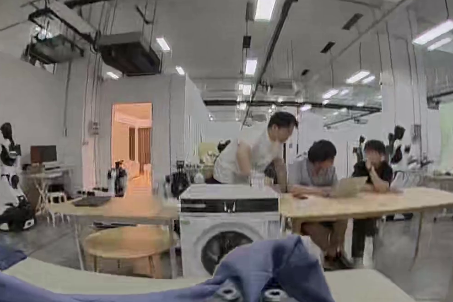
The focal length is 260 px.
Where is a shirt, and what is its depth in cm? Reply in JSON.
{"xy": [300, 174], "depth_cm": 235.1}
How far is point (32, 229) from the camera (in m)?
2.92
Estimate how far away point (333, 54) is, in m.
9.31
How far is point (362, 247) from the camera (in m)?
2.29
